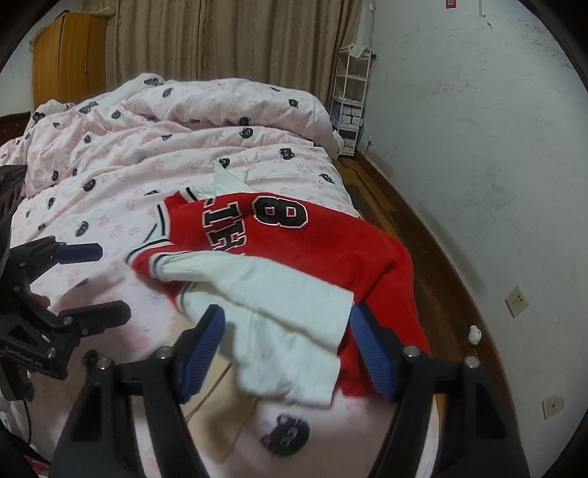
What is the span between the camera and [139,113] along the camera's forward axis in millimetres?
404

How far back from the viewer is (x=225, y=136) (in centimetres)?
41.4

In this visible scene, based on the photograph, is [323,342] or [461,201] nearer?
[323,342]

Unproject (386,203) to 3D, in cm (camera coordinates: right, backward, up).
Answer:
(63.9, -136.2, 28.3)

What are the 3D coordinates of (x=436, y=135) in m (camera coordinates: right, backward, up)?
(0.736, -0.848, 0.557)

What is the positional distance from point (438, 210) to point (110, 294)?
1207 mm

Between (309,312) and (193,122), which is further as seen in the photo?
(193,122)

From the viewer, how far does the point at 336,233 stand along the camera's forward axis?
0.210 meters

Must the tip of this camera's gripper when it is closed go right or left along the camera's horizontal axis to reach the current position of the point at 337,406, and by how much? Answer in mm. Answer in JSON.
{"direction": "right", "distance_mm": 33}

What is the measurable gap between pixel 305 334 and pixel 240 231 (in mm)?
115

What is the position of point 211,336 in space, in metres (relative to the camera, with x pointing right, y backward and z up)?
(-0.035, -0.094, -0.041)

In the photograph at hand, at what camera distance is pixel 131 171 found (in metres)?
0.330

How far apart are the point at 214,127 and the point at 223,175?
0.266 m

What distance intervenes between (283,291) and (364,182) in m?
1.605

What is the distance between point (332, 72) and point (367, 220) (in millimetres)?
1348

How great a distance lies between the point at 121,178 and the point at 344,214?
39.4 centimetres

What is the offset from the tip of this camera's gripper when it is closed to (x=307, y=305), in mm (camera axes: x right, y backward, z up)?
(11, -11, 0)

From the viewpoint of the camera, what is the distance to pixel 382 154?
1424 millimetres

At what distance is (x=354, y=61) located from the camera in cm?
129.1

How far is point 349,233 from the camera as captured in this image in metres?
0.213

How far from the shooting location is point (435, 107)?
2.598 ft

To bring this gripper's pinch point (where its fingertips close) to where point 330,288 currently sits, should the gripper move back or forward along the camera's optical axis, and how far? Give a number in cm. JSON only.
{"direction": "forward", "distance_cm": 2.1}

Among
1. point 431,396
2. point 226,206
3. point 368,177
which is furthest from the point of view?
point 368,177

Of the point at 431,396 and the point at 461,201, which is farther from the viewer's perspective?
the point at 461,201

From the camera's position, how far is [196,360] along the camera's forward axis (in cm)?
7.3

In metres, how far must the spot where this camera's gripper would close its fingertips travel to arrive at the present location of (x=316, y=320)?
0.019

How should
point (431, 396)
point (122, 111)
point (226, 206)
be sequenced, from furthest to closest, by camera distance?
1. point (122, 111)
2. point (226, 206)
3. point (431, 396)
